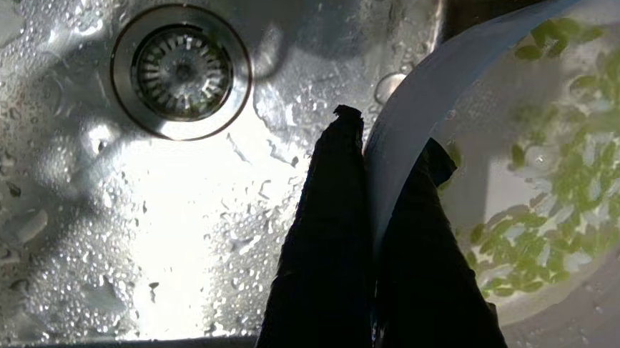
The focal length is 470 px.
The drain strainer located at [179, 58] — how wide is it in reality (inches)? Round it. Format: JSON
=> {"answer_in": 5}
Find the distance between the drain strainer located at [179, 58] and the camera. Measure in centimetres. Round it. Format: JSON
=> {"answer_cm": 40}
